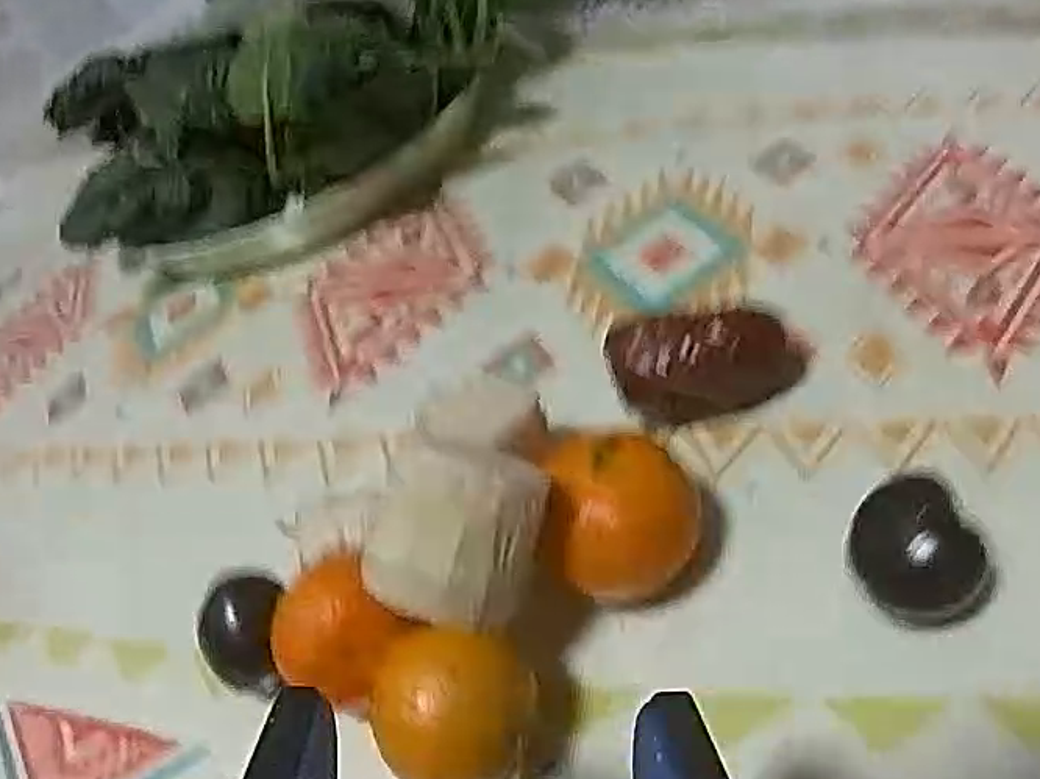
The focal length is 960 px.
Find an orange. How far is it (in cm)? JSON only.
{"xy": [626, 511], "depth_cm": 18.5}
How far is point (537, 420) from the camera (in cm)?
21.3
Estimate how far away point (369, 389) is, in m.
0.28
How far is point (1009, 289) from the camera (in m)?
0.22
